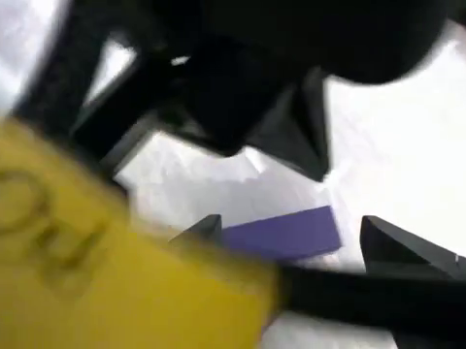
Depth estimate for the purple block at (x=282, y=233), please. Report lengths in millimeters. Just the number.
191
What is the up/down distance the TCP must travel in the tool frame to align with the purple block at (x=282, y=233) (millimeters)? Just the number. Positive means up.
-44
